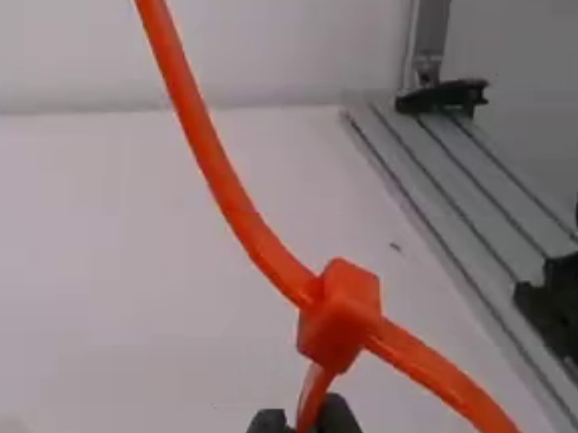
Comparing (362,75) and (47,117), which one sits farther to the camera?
(362,75)

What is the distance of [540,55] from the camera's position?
1.01 meters

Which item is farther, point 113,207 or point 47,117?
point 47,117

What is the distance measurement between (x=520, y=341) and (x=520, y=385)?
0.03 meters

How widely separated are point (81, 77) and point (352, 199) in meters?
0.36

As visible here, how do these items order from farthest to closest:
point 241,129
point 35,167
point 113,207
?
point 241,129, point 35,167, point 113,207

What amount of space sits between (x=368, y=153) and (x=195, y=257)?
0.26m

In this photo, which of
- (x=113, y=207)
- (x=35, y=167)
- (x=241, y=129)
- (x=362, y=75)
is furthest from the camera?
(x=362, y=75)

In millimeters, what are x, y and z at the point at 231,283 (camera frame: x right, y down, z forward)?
(-45, 52, 624)

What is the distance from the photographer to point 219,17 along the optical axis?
886 mm

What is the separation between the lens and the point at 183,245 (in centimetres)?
66.8

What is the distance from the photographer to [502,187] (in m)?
0.72

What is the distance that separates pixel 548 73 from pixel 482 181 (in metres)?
0.36

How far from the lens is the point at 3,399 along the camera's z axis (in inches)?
19.66

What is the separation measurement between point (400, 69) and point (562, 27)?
22.7 centimetres

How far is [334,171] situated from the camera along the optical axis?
0.80 metres

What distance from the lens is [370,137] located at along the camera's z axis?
843 millimetres

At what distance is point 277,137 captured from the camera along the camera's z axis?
2.850ft

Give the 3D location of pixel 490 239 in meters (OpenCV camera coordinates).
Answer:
(0.166, 0.018, 0.648)

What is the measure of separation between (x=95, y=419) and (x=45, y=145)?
16.16 inches

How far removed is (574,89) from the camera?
3.438ft

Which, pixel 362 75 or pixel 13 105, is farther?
pixel 362 75

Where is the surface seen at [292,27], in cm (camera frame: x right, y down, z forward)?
(0.4, -22.4, 91.0)
